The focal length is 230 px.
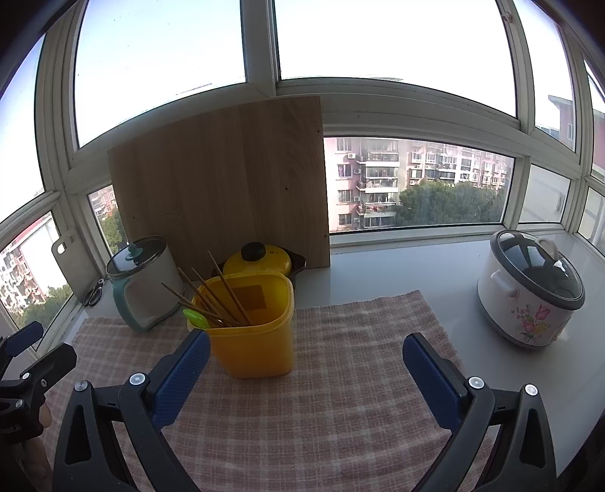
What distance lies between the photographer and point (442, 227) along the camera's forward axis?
2.250 ft

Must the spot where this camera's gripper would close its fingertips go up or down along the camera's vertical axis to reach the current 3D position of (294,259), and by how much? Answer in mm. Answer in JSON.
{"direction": "up", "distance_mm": 46}

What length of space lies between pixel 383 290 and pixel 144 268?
52.0cm

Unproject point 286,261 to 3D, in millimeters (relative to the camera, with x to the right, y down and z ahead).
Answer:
(-38, -4, 476)

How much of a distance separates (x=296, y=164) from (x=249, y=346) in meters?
0.38

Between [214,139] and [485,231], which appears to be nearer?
[214,139]

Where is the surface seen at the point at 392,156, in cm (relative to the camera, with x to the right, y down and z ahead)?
(24.3, -29.8, 56.7)

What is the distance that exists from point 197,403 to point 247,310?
0.619 feet

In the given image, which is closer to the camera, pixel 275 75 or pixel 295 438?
pixel 295 438

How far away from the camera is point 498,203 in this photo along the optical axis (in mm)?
651

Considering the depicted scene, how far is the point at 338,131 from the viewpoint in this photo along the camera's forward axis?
0.48m

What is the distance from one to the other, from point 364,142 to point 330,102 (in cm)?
16.7

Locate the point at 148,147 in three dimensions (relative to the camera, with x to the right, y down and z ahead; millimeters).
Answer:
(-372, -275, 408)

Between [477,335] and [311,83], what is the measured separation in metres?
0.67

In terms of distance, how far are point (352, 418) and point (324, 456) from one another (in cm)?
7.1

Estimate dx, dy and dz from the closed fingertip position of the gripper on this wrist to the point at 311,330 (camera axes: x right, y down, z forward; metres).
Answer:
(0.010, 0.090, 0.296)

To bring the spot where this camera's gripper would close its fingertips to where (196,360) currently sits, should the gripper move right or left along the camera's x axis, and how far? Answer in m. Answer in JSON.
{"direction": "left", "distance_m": 0.050}

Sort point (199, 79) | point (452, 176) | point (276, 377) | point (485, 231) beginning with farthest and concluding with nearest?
point (485, 231) > point (452, 176) > point (199, 79) > point (276, 377)

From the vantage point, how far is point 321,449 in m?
0.24

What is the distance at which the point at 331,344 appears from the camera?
39.5 centimetres

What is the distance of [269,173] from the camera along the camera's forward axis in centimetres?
47.5

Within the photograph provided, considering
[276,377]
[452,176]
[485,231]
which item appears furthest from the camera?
[485,231]

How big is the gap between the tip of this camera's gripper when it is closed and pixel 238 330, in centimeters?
15.8

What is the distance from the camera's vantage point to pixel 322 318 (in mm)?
450

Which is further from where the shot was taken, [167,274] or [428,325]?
[167,274]

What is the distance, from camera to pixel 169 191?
0.47 metres

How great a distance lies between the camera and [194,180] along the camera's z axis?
0.47m
